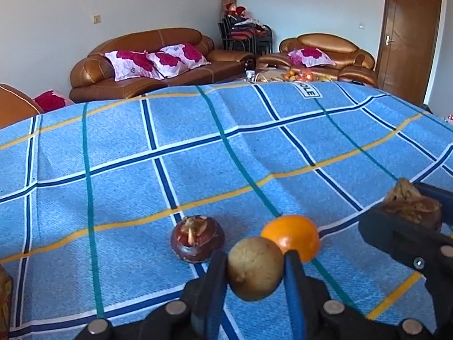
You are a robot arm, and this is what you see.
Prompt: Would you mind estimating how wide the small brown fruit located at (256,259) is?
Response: 0.024 m

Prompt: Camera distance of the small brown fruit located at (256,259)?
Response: 0.107 m

